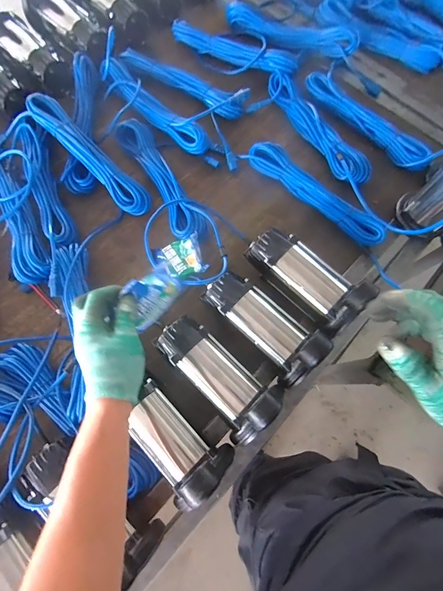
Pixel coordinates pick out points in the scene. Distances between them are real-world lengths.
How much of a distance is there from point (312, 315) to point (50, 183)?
24.62 inches

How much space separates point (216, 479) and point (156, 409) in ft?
0.50

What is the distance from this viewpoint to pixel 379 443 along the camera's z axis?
1268 mm

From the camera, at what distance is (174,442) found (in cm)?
51.8

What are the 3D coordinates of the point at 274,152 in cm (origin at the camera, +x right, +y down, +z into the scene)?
(12.0, -32.8, 72.1)

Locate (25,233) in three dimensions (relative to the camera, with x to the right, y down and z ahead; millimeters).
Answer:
(-400, -128, 644)

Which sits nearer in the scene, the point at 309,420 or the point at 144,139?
the point at 144,139

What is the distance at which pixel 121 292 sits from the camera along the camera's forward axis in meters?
0.39

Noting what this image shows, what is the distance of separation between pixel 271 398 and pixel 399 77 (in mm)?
958

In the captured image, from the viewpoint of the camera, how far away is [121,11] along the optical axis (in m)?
0.79

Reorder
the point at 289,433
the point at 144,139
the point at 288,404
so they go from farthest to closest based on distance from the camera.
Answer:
the point at 289,433 → the point at 144,139 → the point at 288,404

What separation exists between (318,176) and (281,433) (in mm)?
996

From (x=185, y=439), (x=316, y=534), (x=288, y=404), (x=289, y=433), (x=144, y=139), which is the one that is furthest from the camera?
(x=289, y=433)

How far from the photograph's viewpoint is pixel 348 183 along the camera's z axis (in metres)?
0.72

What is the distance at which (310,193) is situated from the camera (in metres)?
0.72

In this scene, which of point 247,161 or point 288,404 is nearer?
point 288,404

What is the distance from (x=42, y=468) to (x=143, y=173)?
0.63 metres

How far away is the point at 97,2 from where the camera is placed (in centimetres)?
84.9

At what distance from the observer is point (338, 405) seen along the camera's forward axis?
1.31m

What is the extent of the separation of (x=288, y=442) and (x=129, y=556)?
971mm

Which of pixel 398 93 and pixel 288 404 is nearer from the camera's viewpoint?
pixel 288 404

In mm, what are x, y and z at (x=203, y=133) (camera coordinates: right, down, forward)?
(-41, -368, 716)

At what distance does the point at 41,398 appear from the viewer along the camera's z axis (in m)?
0.55
